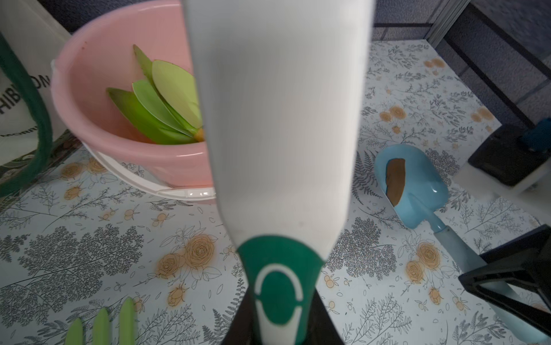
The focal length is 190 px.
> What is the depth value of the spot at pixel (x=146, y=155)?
About 145mm.
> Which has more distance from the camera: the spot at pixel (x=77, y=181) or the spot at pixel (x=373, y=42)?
That would be the spot at pixel (x=373, y=42).
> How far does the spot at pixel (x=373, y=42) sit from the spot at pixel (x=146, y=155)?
Roughly 701mm.
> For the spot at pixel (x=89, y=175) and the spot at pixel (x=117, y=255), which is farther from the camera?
Farther: the spot at pixel (x=89, y=175)
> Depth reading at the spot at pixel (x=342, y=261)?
The spot at pixel (x=342, y=261) sits about 300mm away.
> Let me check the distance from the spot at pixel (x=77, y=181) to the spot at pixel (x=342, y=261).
I'd say 428mm.
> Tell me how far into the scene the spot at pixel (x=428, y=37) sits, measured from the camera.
Maybe 680mm.
